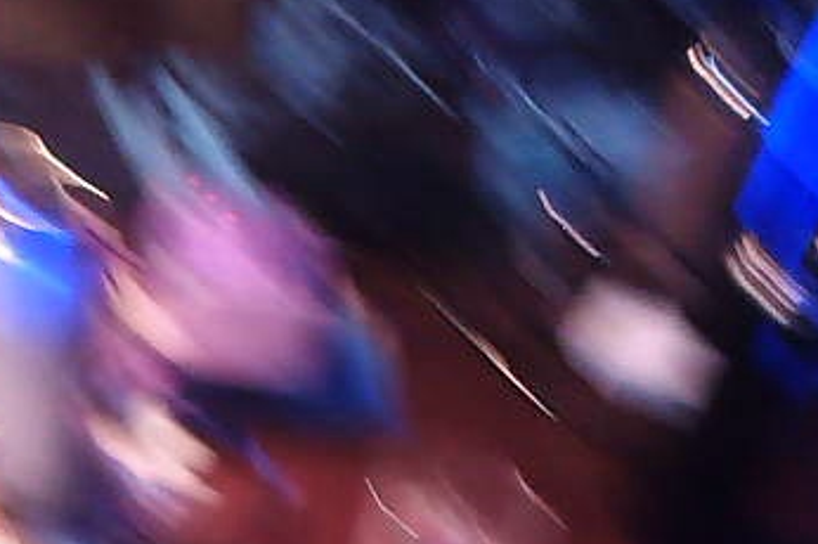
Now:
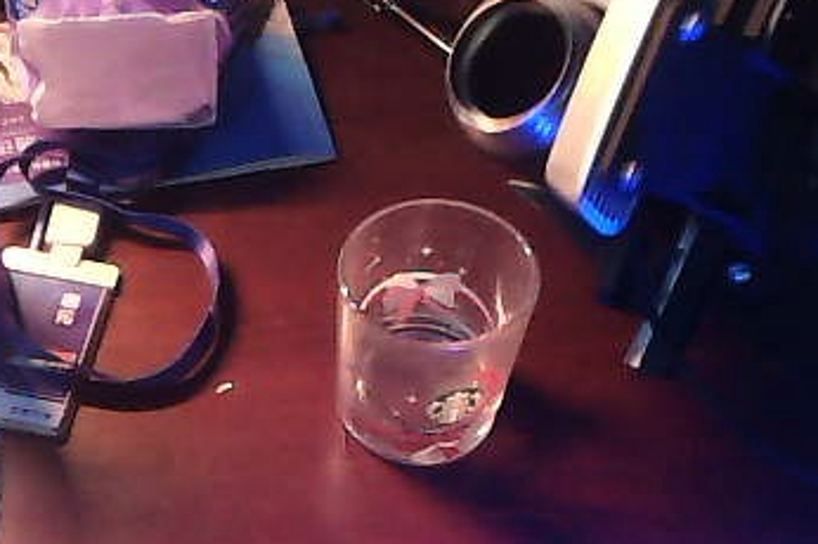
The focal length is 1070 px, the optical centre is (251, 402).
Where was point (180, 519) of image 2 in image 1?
out of view
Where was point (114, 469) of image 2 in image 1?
out of view
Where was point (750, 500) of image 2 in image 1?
out of view
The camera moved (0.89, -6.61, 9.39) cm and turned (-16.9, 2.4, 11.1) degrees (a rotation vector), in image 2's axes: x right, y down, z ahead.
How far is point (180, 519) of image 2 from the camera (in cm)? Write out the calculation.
Match in image 1: out of view, so can't triangulate
Depth ≈ 46.6 cm
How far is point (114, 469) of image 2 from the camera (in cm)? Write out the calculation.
Match in image 1: out of view, so can't triangulate
Depth ≈ 48.0 cm
